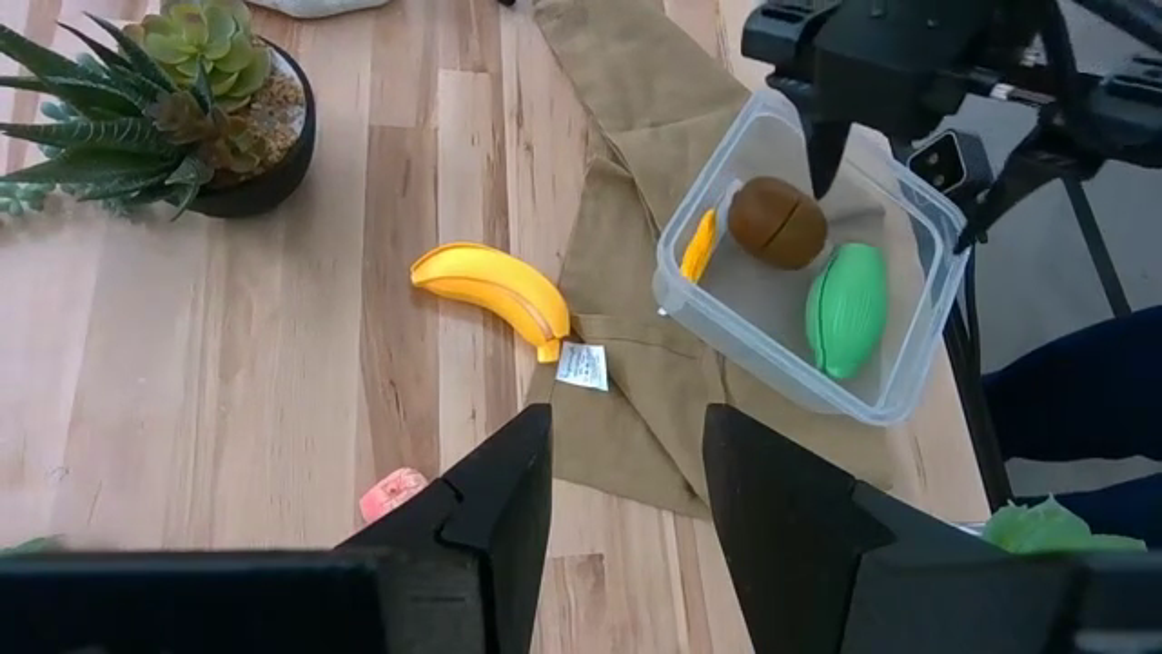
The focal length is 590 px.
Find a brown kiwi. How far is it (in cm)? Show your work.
Position in the image: (776, 220)
Endpoints: (732, 198), (823, 248)
Size in pixels = sqrt((823 - 732)**2 + (248 - 198)**2) = 104 px
Physical size ~ 6.9 cm
Depth = focal length * physical size / size in pixels = 590 * 6.9 / 104 = 39.1 cm
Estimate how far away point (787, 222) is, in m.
0.38
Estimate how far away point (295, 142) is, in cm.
30.2
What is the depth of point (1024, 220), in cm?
175.7
